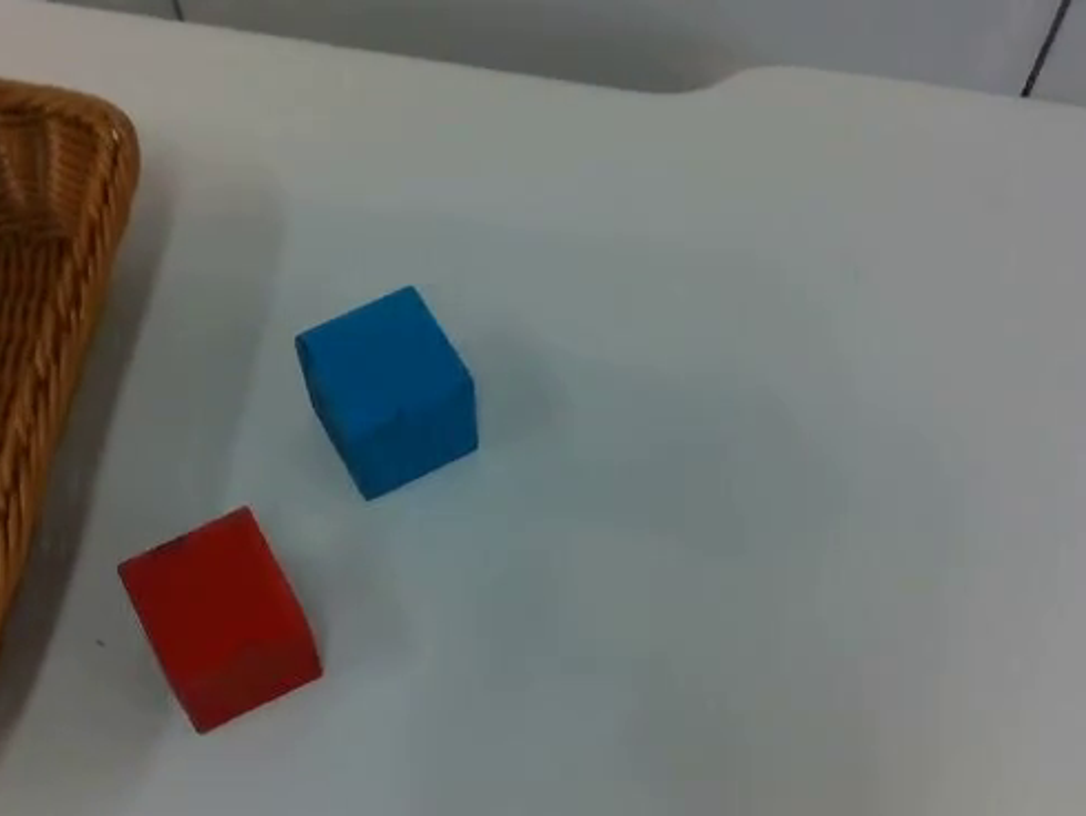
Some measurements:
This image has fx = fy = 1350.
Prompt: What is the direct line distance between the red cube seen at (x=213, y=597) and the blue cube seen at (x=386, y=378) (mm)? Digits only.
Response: 101

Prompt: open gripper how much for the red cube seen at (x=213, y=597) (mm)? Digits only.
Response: 48

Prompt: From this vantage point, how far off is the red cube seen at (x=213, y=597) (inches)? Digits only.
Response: 17.5

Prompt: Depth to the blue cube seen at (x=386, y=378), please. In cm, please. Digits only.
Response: 47.9

